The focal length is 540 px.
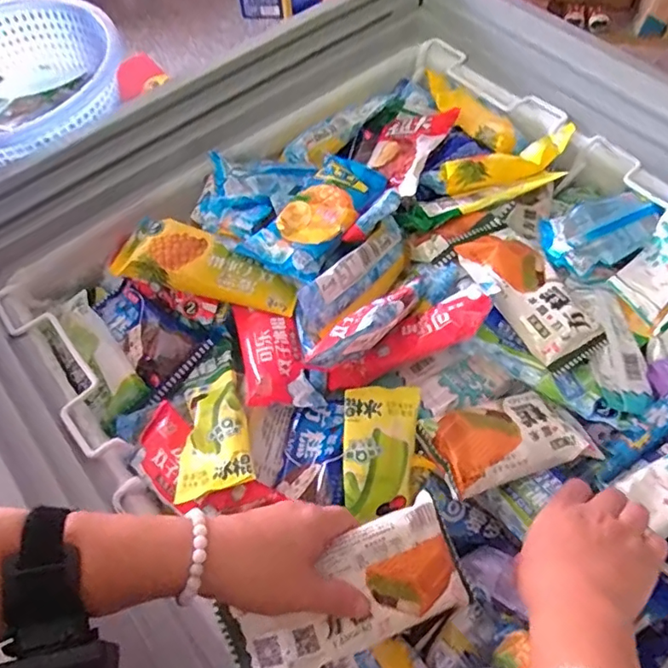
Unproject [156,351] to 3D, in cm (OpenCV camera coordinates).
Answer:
(-19.2, 1.9, 58.6)

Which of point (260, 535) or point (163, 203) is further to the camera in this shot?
point (163, 203)

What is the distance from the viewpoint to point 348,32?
749 mm

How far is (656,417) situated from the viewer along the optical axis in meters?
0.497

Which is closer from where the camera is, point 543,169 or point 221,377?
point 221,377

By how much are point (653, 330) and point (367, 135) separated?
432 millimetres

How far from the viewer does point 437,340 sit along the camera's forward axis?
1.695 ft

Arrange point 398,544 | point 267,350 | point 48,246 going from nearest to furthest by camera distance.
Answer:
point 398,544, point 267,350, point 48,246

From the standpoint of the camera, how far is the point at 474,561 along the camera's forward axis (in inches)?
19.36

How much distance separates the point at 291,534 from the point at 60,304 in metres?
0.457

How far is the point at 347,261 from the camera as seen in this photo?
0.574 m

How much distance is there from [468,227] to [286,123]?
0.999 ft

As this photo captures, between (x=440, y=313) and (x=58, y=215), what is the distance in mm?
450

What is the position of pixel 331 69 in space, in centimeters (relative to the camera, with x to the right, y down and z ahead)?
(-0.4, -36.7, 75.1)

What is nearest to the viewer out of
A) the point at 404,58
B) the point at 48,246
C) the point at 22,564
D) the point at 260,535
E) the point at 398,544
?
the point at 22,564

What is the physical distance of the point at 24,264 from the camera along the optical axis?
2.015 ft

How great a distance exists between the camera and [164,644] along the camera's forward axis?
378 mm

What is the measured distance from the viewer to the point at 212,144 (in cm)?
69.2

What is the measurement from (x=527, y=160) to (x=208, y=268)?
39.2 cm

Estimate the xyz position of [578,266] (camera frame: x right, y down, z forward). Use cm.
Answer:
(25.9, -7.2, 57.2)

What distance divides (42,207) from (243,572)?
1.626 ft

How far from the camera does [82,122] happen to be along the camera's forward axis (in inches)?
25.22

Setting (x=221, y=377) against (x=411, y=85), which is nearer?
(x=221, y=377)
